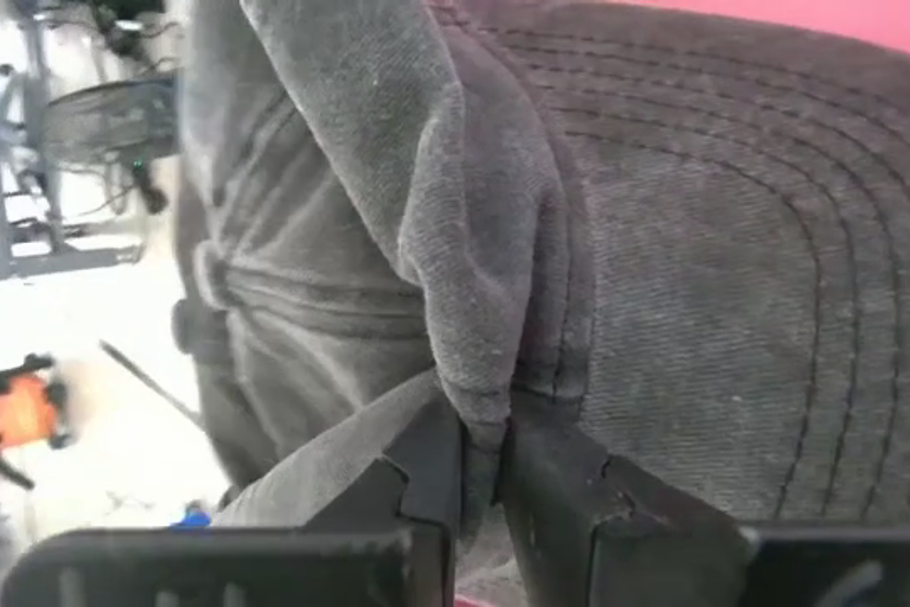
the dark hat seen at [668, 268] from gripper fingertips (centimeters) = 5
